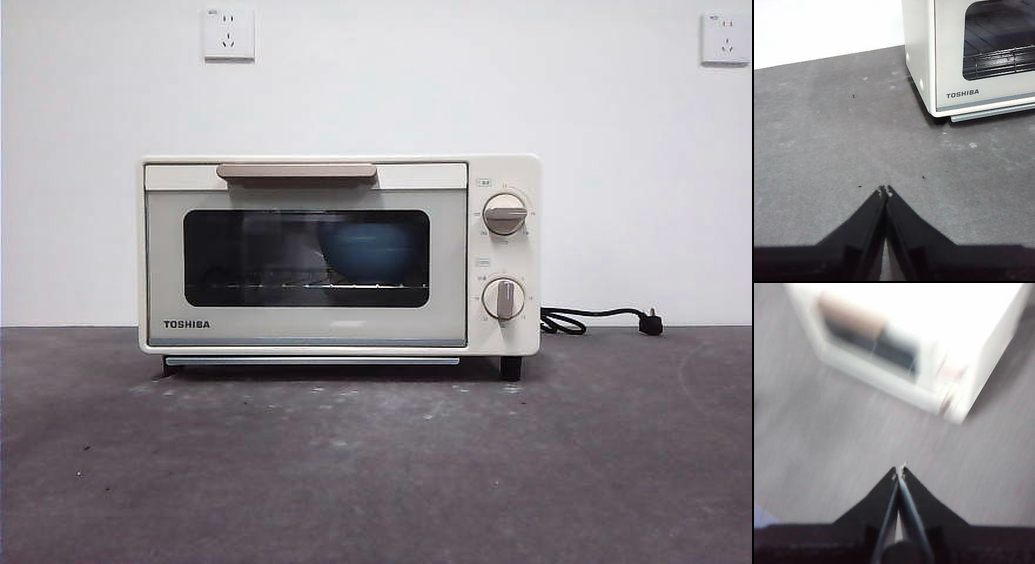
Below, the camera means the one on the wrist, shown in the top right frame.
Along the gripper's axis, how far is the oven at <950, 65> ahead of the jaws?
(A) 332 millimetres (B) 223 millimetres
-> (B)
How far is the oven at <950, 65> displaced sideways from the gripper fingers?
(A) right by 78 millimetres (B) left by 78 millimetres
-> (A)
